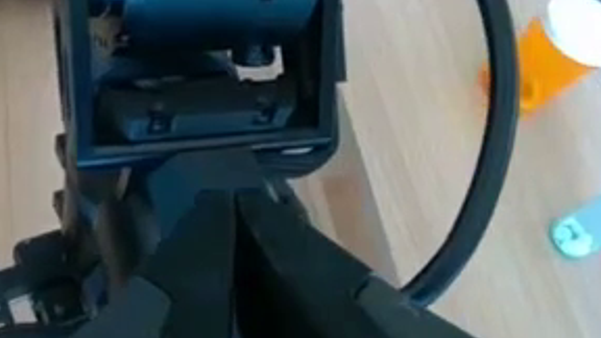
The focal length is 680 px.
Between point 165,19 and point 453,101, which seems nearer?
point 165,19

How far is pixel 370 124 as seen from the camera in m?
0.40

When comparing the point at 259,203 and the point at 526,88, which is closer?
the point at 259,203

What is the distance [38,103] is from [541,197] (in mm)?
339

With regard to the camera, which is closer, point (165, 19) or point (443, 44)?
point (165, 19)

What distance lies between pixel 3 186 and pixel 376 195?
25.2cm

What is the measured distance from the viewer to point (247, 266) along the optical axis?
92 mm

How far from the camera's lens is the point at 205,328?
6.4cm

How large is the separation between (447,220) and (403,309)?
1.049 feet

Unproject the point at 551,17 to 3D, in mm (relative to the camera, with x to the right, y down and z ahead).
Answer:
(134, -84, 396)

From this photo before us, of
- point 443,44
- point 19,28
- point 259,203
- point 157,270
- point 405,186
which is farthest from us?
point 19,28

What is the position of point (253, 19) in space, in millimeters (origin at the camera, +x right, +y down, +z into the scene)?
(-13, -41, 182)

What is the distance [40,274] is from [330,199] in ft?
0.91

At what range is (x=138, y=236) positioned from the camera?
18.0cm

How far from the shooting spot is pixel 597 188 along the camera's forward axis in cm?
43.6

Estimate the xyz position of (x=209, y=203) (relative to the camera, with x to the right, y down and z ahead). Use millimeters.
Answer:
(-13, 5, 99)

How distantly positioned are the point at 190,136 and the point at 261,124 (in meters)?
0.02

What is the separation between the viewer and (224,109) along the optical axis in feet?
0.62

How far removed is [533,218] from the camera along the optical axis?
40.8 centimetres

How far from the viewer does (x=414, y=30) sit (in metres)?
0.45

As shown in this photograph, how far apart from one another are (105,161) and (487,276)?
0.833ft

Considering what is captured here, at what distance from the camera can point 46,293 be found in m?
0.28

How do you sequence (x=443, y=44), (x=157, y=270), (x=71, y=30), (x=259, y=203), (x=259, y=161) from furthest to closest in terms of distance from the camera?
1. (x=443, y=44)
2. (x=259, y=161)
3. (x=71, y=30)
4. (x=259, y=203)
5. (x=157, y=270)
